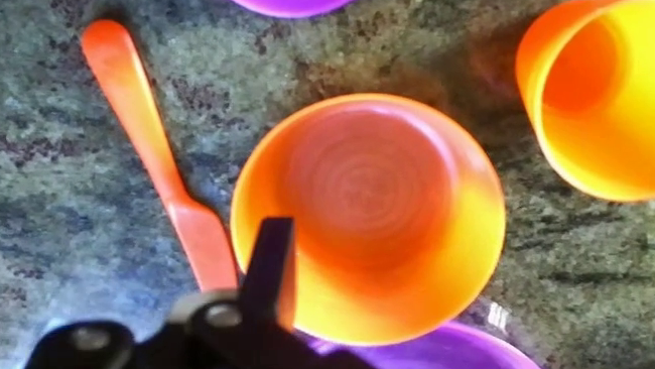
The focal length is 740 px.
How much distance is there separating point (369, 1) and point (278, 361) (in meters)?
0.260

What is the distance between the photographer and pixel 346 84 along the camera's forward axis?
34.9 cm

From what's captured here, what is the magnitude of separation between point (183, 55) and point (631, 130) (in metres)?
0.206

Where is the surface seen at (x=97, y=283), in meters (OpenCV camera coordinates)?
(-0.119, 0.051, 0.389)

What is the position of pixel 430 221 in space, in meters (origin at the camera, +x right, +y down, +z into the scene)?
(0.052, 0.018, 0.367)

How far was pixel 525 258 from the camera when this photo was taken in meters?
0.379

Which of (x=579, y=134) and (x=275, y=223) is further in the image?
(x=579, y=134)

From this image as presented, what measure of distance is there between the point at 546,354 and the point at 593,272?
53 mm

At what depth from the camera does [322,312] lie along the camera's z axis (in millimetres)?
351

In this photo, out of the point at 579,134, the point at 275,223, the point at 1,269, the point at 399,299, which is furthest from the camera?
the point at 1,269

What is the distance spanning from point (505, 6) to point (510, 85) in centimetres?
3.7

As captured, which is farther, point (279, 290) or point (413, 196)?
point (413, 196)

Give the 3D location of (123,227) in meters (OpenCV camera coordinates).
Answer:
(-0.103, 0.021, 0.377)

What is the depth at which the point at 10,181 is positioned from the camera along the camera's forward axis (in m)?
0.370

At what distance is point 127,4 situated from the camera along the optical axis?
33.9cm

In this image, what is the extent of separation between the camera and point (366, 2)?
1.103 feet

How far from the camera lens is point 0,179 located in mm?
370

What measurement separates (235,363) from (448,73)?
0.264 m

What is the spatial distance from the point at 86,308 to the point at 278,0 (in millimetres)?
214

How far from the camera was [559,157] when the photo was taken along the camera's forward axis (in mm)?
286

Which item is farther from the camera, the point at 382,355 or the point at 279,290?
the point at 382,355

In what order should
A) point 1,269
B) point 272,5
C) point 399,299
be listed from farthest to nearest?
1. point 1,269
2. point 399,299
3. point 272,5

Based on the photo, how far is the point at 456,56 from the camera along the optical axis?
34.4 centimetres
